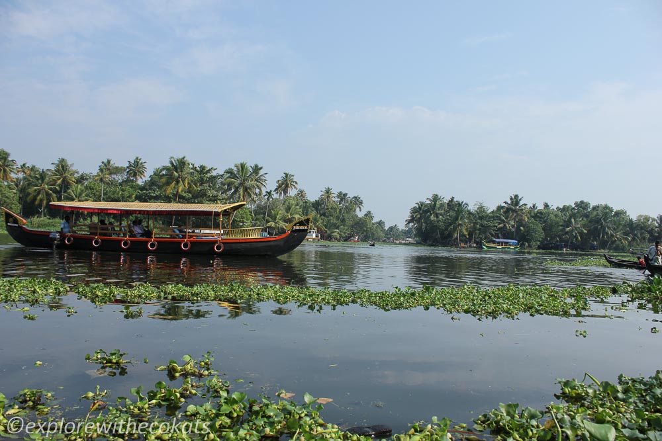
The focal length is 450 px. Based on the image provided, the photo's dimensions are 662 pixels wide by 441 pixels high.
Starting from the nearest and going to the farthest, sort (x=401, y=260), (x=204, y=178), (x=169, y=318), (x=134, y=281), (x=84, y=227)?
(x=169, y=318) < (x=134, y=281) < (x=84, y=227) < (x=401, y=260) < (x=204, y=178)

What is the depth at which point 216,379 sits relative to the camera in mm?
5574

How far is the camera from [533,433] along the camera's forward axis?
4395mm

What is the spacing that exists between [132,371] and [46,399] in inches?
46.0

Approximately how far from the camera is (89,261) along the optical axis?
22.3 m

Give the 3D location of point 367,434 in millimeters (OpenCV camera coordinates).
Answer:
(368, 2142, 4543)

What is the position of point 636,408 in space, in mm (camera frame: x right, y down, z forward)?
(3424, 2114, 5082)

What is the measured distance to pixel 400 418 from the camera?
16.4 ft

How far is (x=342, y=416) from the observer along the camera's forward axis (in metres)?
4.97

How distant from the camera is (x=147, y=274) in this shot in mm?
17656

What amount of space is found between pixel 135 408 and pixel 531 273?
25.3 m

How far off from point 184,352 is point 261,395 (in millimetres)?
2267

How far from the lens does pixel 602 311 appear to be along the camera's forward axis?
39.9ft

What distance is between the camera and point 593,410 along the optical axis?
5145 mm

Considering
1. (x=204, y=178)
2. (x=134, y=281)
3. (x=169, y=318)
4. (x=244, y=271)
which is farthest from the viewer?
(x=204, y=178)

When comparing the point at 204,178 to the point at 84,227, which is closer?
the point at 84,227

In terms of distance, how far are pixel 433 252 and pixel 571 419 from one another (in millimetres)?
57663

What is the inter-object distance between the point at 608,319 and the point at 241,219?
57.8m

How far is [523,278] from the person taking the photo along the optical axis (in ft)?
74.0

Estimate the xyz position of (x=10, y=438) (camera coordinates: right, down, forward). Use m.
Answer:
(-2.94, 2.00, 4.16)

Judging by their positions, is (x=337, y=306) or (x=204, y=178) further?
(x=204, y=178)

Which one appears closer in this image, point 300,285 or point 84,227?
point 300,285

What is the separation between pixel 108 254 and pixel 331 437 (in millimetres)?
26121
